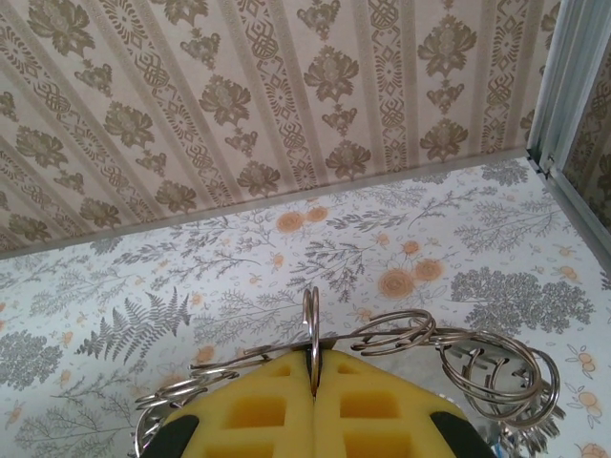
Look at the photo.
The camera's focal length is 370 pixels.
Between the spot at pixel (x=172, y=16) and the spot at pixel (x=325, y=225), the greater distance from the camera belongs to the spot at pixel (x=325, y=225).
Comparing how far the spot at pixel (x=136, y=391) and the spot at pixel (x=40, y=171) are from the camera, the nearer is the spot at pixel (x=136, y=391).
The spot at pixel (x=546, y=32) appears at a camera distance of 0.436 m.
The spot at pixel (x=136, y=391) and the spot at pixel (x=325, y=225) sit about 0.305 m from each other.
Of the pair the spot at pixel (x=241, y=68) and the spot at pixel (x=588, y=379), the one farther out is the spot at pixel (x=241, y=68).
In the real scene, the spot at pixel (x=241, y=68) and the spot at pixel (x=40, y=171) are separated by 0.356 m, point to point.
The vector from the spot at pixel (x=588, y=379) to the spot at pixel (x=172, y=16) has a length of 0.550 m.
